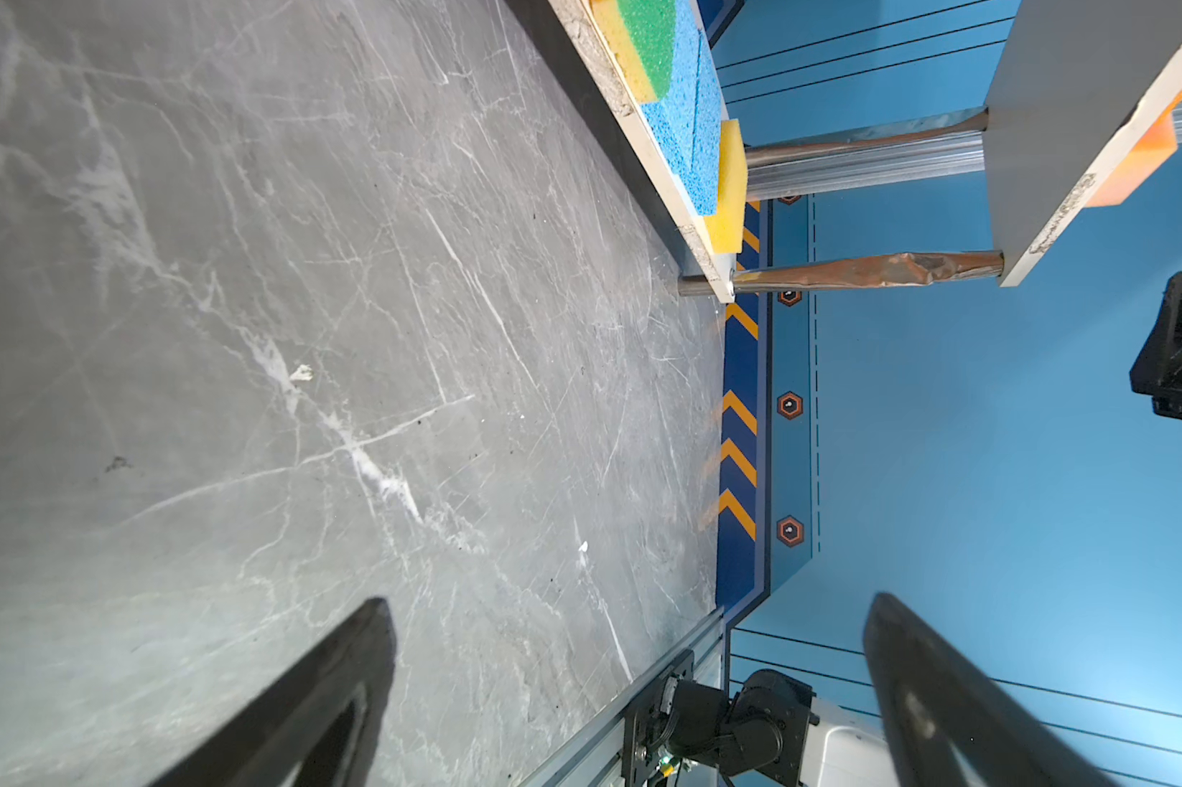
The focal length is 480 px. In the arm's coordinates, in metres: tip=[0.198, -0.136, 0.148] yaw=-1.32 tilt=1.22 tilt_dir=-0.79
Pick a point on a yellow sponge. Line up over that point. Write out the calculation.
Yellow sponge: at (728, 223)
Where the gripper would land: (200, 535)
Offset right in the image ≈ 0.366 m
Offset up in the image ≈ 0.174 m
Image right, in the arm's axes = (cos(yaw), sin(yaw)) = (cos(-1.32), sin(-1.32)) = (0.248, -0.969)
Image up, in the arm's axes = (-sin(yaw), cos(yaw)) = (0.969, 0.248)
Move = offset right × image right + offset up × image up = 0.366 × (0.248, -0.969) + 0.174 × (0.969, 0.248) = (0.259, -0.312) m
New position = tip + move = (0.198, -0.136) + (0.259, -0.312) = (0.457, -0.448) m
Length of the move = √(0.259² + (-0.312)²) = 0.405 m
Already lined up (within 0.02 m)? 0.405 ≥ 0.02, so no
